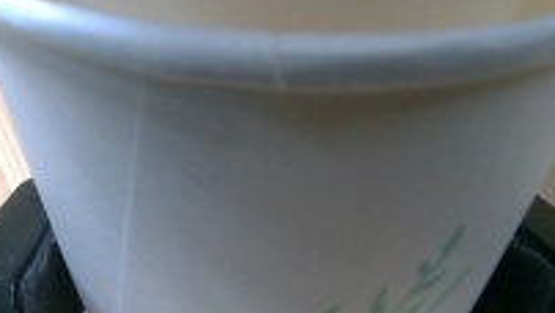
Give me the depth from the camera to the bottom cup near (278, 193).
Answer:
The camera is 45 millimetres from the bottom cup near (278, 193).
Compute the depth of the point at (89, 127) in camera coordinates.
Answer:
About 45 millimetres.
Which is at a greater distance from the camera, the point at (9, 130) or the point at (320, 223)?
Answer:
The point at (9, 130) is deeper.
